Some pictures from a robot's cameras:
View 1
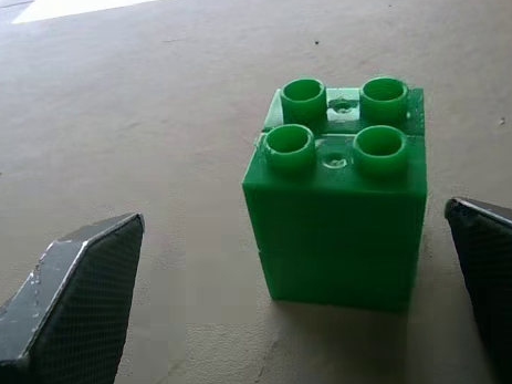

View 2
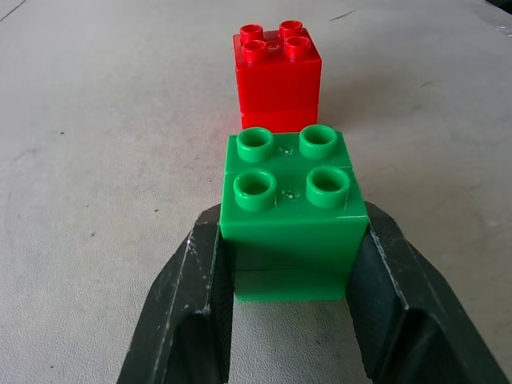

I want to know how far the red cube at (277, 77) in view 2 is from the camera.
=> Approximately 4.3 inches
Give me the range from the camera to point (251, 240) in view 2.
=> Approximately 2.9 inches
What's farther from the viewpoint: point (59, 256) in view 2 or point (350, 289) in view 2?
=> Point (59, 256) in view 2
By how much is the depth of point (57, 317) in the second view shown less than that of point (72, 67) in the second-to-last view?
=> 4.5 inches
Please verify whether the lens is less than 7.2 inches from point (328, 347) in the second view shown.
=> Yes
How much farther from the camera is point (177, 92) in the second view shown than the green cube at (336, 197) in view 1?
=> 3.8 inches
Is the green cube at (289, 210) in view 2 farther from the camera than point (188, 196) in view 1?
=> No
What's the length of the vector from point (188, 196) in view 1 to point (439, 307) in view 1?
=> Approximately 2.9 inches
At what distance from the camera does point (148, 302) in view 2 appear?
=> Approximately 2.6 inches
